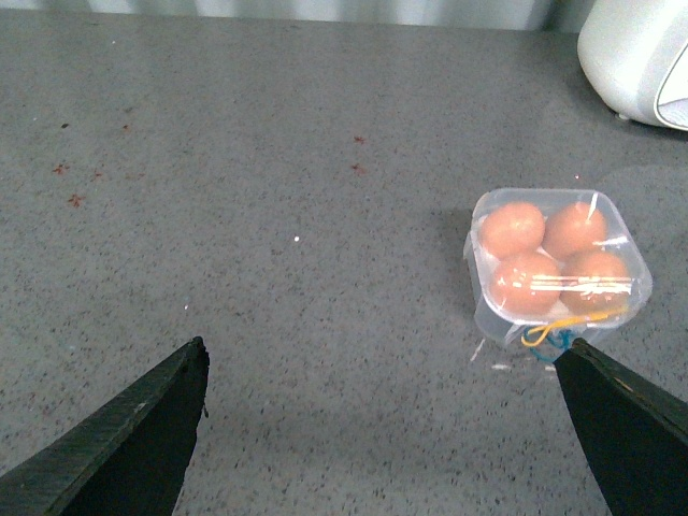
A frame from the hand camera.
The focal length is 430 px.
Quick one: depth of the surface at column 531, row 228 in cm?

28.9

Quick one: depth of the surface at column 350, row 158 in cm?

42.0

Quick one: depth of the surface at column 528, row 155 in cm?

43.1

